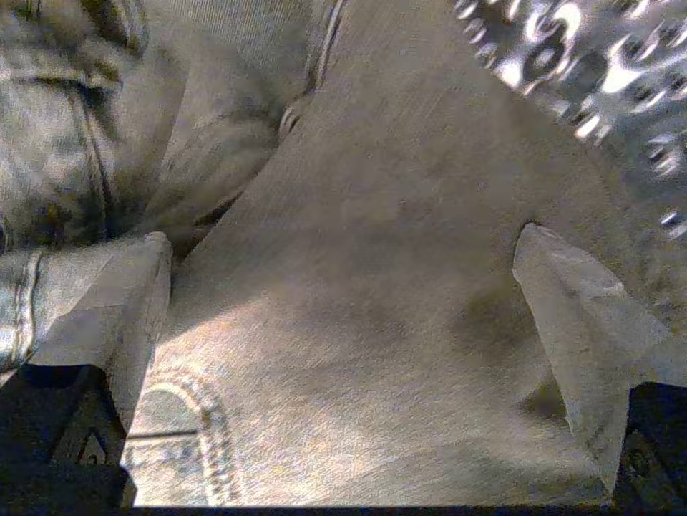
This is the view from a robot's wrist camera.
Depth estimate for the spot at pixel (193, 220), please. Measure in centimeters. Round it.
16 centimeters
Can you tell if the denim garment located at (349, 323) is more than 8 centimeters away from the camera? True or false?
true
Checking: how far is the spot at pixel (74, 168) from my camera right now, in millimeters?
164 millimeters
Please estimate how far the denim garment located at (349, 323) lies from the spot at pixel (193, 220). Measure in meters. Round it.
0.07 meters
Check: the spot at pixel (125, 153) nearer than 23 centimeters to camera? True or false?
true
